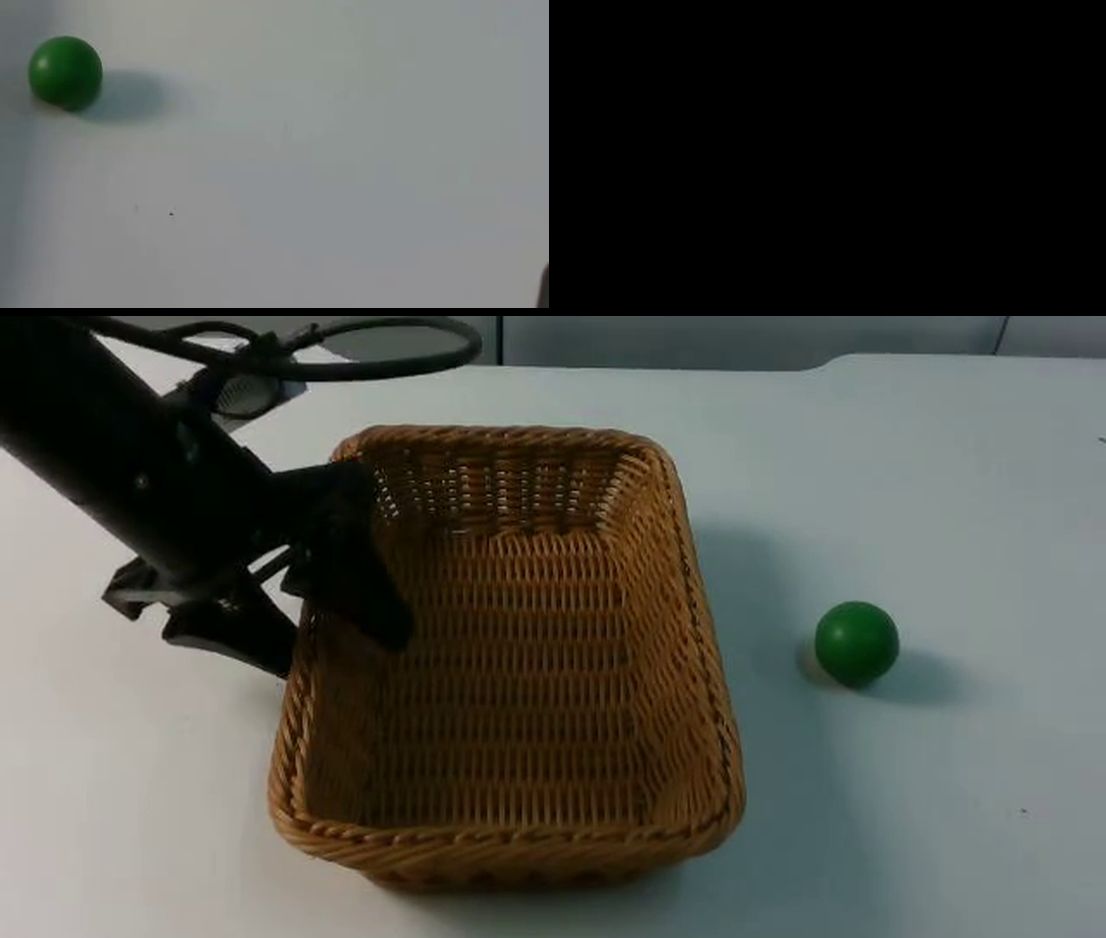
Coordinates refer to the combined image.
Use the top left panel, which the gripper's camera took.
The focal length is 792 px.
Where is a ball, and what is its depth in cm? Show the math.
Position in the image: (65, 73)
Edge pixels: (28, 74), (102, 74)
Apparent size = 102 - 28 = 74 px
True size ≈ 4.2 cm
Distance from the camera = focal length * true size / apparent size = 792 * 4.2 / 74 = 45.0 cm
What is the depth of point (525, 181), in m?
0.46
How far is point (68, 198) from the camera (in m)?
0.45
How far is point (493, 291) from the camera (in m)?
0.41
